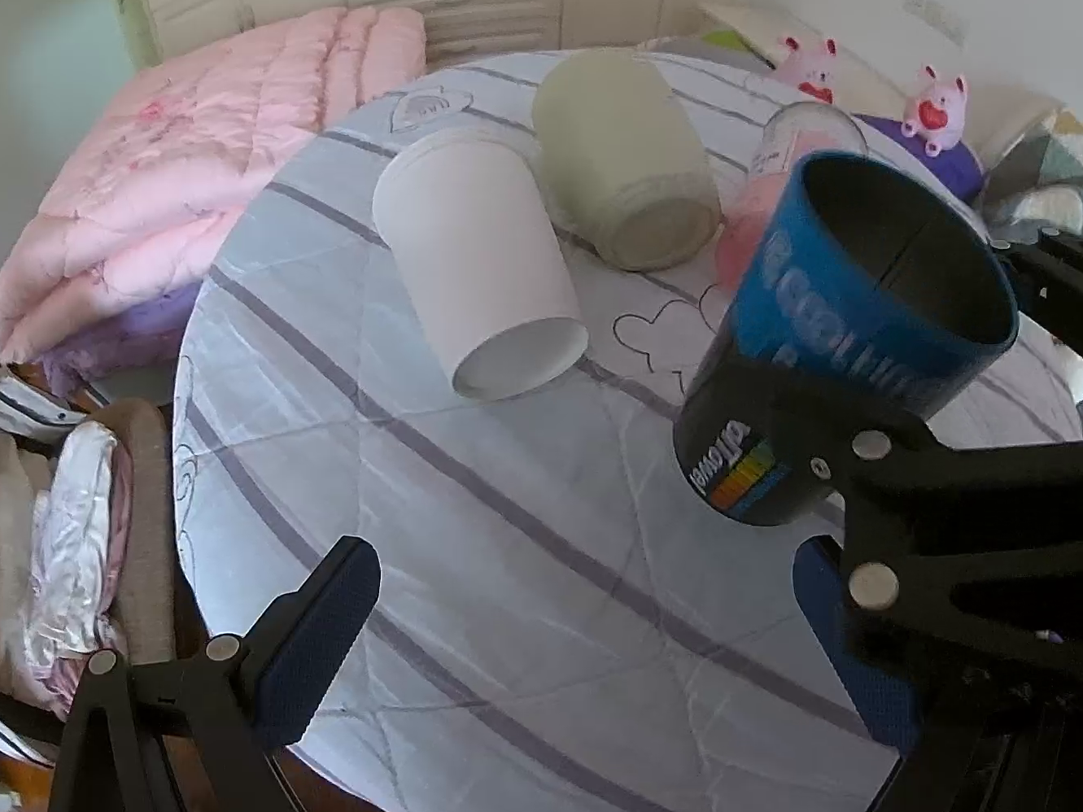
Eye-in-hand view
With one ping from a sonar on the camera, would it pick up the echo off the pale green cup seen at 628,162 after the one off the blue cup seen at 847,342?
yes

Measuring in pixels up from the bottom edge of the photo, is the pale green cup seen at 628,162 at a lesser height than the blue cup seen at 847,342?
no

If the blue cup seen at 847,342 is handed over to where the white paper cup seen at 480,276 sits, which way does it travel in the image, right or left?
left

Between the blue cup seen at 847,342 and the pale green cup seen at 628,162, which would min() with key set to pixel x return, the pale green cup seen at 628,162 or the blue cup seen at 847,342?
the pale green cup

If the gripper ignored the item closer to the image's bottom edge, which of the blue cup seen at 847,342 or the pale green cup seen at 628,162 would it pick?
the pale green cup

